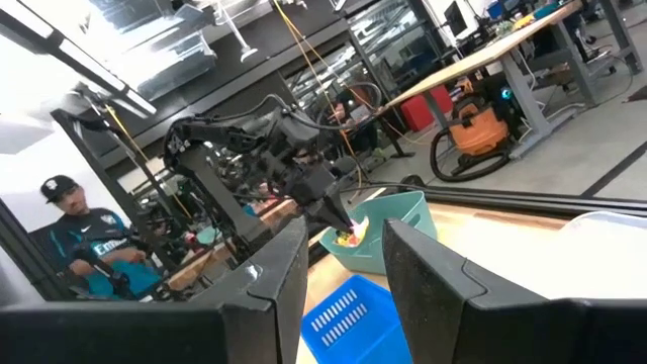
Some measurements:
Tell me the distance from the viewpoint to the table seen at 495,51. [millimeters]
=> 2411 mm
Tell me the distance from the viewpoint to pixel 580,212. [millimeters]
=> 394 mm
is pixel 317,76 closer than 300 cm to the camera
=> No
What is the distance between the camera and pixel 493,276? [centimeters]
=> 7 cm
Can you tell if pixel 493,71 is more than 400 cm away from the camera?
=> No
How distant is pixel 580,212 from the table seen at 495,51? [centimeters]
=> 245 cm
